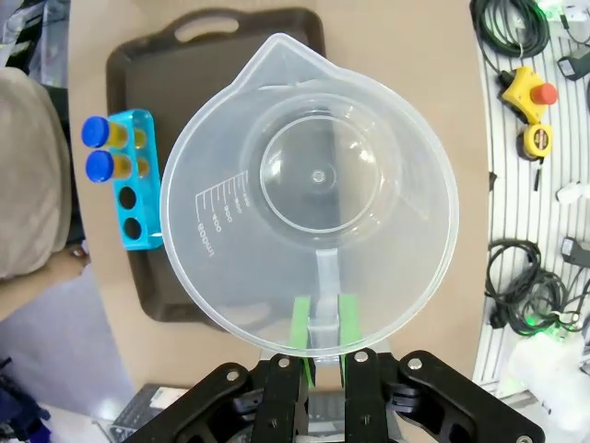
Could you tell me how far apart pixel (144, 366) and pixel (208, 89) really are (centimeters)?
45.5cm.
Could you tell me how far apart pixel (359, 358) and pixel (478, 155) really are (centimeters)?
39.8cm.
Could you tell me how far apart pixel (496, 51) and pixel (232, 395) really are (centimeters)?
65.1cm.
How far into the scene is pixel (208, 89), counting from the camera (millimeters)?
390mm.
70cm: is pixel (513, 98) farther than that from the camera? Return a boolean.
False
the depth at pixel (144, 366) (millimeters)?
502mm.
